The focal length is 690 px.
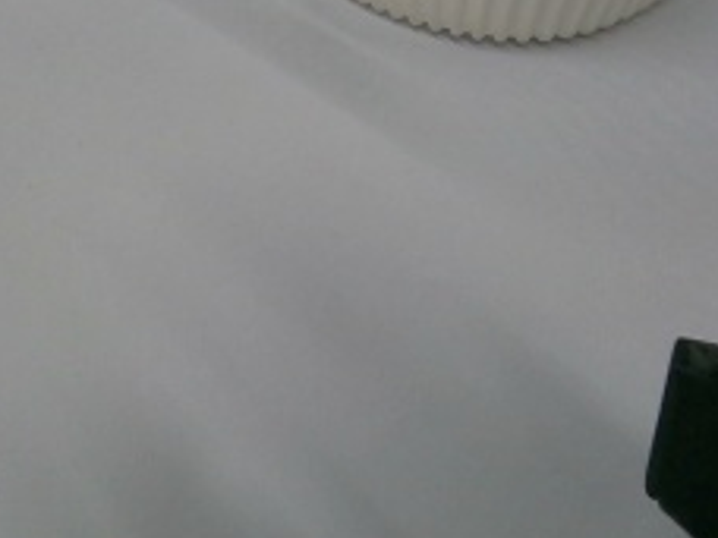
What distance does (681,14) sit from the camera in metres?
0.25

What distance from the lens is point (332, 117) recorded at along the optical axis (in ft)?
0.71

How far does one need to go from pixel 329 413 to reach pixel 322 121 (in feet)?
0.33

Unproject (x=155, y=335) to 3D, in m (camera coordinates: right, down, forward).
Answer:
(-0.051, 0.017, 0.167)

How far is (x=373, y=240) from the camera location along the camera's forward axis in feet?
0.62

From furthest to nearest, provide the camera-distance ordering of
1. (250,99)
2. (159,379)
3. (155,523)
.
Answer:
(250,99) → (159,379) → (155,523)

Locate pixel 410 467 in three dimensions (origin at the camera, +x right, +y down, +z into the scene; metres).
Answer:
(0.011, 0.043, 0.149)

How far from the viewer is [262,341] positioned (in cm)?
16.7

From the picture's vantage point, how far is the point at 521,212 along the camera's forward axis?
19.5cm

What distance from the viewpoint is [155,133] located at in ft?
0.70

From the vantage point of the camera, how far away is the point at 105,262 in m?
0.18

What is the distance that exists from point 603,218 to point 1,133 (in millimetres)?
185

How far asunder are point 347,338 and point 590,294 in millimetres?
61

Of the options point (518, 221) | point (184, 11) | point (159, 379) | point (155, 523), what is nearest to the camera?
point (155, 523)

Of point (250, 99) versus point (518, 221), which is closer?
point (518, 221)

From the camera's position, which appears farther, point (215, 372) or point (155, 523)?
point (215, 372)

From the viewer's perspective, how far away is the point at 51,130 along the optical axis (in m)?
0.21

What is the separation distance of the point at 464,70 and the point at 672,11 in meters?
0.08

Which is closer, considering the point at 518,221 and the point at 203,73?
the point at 518,221

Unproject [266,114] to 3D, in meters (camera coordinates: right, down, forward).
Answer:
(-0.030, -0.049, 0.218)

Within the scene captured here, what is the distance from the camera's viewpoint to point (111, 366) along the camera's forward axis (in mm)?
161

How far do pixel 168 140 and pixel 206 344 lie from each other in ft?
0.25

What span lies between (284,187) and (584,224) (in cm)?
8.1
